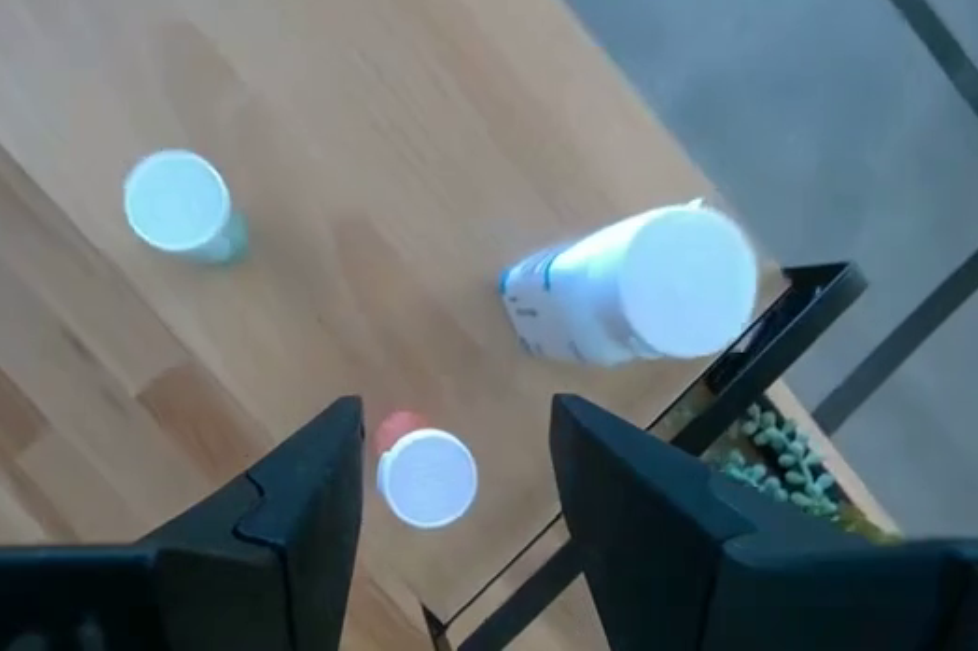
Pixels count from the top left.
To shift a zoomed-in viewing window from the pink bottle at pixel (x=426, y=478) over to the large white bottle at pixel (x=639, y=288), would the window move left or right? right
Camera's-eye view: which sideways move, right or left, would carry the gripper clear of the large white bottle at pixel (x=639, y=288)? left
